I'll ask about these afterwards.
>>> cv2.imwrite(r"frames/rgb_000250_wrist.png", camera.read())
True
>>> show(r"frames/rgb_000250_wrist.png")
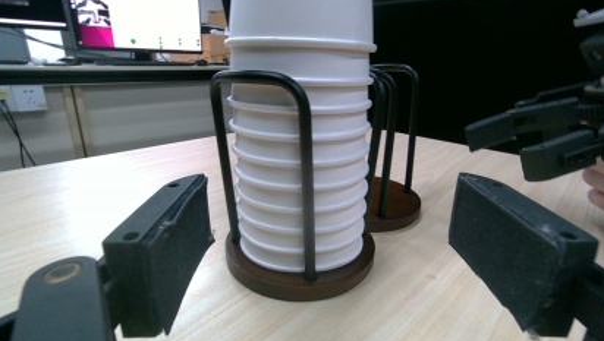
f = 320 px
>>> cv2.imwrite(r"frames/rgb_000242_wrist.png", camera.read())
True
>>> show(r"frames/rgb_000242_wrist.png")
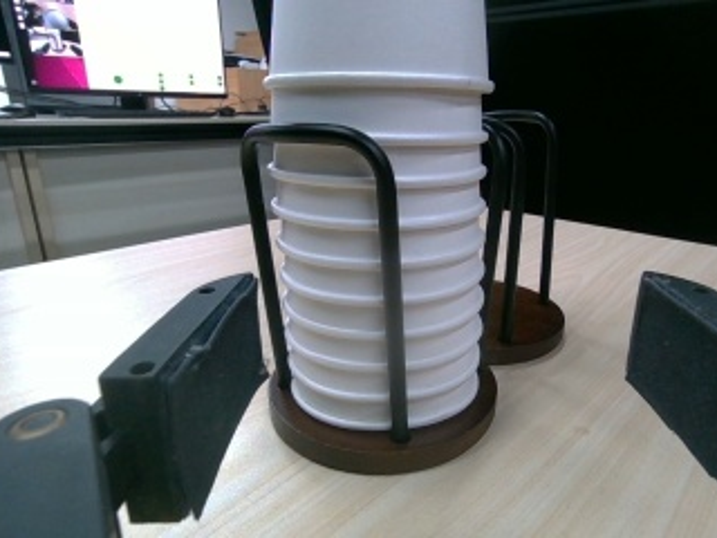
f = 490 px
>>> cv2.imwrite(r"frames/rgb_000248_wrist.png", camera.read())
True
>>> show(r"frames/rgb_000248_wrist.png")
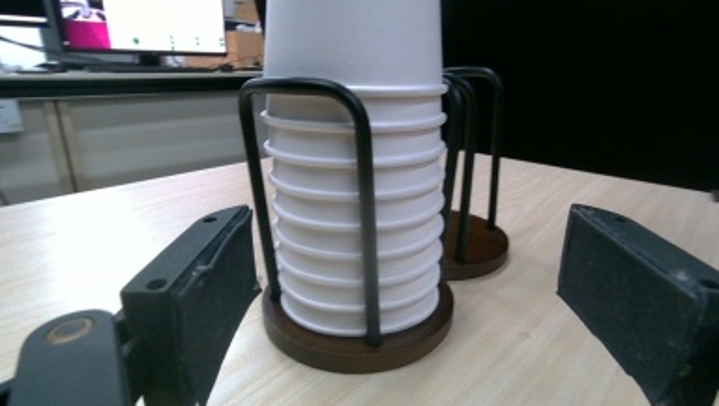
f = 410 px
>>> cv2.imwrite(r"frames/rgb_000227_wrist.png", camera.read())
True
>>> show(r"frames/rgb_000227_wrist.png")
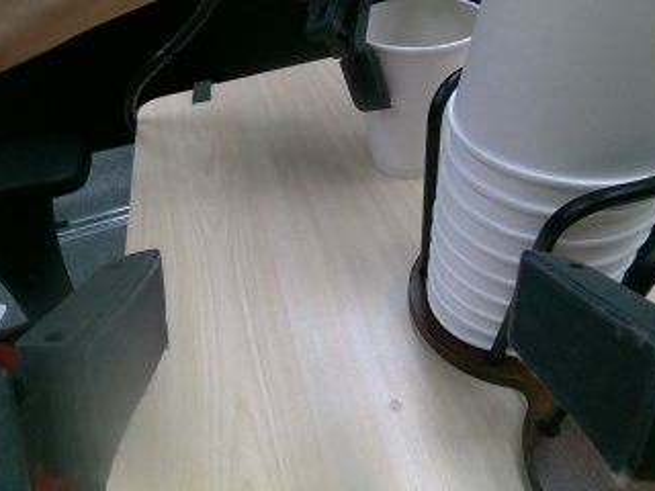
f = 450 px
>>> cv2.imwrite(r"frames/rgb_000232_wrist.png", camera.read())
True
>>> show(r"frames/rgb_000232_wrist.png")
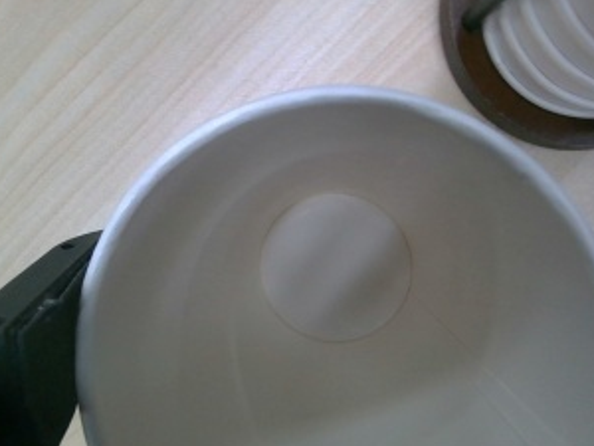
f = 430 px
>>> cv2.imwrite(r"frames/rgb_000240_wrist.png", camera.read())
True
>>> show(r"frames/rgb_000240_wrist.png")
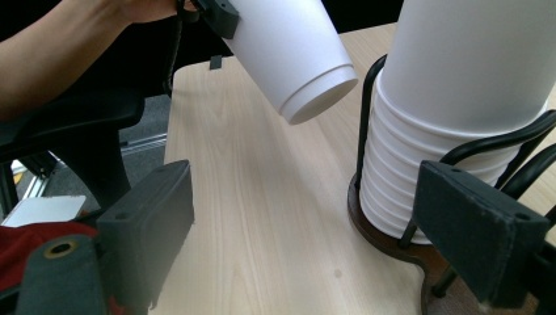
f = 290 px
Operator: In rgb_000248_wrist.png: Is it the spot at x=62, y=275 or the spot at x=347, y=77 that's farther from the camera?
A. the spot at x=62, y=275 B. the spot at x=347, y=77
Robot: A. the spot at x=62, y=275
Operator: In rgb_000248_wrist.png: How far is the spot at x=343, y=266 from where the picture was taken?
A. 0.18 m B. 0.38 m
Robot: A. 0.18 m
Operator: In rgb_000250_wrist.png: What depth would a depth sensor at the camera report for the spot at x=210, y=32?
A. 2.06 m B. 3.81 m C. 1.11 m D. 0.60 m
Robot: B. 3.81 m
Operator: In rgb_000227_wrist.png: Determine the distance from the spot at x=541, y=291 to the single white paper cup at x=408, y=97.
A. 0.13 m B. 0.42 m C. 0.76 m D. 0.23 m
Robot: D. 0.23 m
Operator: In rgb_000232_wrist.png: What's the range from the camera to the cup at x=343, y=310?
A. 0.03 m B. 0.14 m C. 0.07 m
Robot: B. 0.14 m
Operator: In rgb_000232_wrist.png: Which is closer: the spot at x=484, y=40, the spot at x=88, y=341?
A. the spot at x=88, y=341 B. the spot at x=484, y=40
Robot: A. the spot at x=88, y=341
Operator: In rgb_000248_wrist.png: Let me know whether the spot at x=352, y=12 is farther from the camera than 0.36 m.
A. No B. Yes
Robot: A. No
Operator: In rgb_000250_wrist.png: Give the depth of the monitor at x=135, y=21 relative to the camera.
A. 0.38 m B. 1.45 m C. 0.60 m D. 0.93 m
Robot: B. 1.45 m
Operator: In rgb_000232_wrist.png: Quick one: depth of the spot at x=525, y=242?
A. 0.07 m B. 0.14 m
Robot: A. 0.07 m
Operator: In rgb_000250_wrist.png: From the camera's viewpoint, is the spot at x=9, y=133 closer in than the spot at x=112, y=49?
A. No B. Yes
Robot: B. Yes
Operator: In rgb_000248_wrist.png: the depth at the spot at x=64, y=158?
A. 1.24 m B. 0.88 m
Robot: A. 1.24 m
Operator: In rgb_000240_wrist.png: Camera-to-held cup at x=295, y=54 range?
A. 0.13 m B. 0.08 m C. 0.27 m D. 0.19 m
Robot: D. 0.19 m
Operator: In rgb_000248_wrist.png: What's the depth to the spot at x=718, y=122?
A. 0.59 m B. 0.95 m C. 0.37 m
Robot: A. 0.59 m
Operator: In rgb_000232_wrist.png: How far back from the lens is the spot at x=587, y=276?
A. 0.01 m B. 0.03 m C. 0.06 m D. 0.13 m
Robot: C. 0.06 m
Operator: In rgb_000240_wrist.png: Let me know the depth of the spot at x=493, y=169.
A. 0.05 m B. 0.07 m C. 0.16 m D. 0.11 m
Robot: C. 0.16 m
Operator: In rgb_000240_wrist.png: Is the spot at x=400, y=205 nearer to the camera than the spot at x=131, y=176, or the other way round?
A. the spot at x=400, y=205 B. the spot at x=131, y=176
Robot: A. the spot at x=400, y=205
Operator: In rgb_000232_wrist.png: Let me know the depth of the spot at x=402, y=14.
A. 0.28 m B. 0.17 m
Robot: B. 0.17 m
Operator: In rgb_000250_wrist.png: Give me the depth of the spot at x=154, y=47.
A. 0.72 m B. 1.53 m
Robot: B. 1.53 m
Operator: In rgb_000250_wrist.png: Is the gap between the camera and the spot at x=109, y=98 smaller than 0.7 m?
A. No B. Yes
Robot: A. No
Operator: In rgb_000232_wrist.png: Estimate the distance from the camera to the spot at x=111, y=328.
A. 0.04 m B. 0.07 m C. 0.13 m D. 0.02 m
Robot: B. 0.07 m
